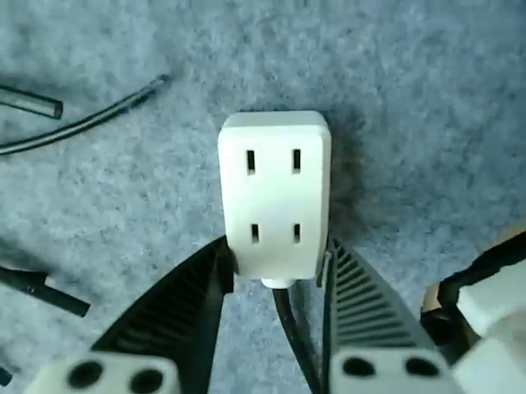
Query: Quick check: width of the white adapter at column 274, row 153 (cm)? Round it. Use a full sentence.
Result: In reality, the white adapter at column 274, row 153 is 3 cm wide.
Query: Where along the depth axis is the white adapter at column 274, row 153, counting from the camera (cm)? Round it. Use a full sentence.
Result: From where the picture was taken, the white adapter at column 274, row 153 is about 10 cm away.
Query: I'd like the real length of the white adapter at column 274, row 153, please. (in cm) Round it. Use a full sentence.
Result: Physically, the white adapter at column 274, row 153 is about 6 cm in length.
